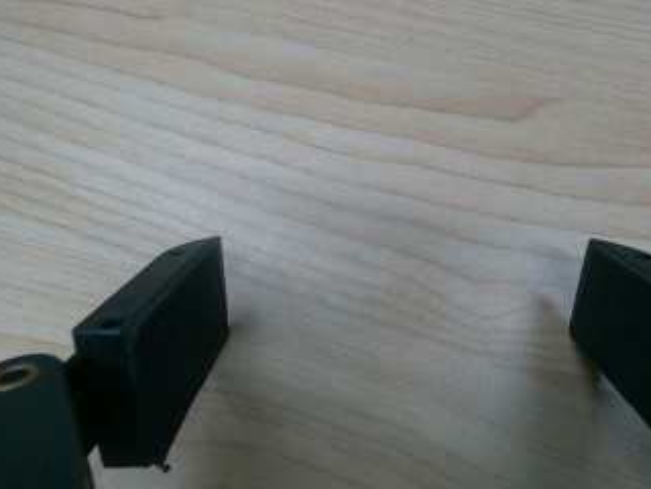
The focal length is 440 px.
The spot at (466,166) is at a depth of 15 centimeters.
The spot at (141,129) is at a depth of 17 centimeters.
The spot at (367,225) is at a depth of 15 centimeters.
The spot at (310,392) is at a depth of 13 centimeters.
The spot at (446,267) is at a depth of 14 centimeters.
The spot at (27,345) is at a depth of 15 centimeters.
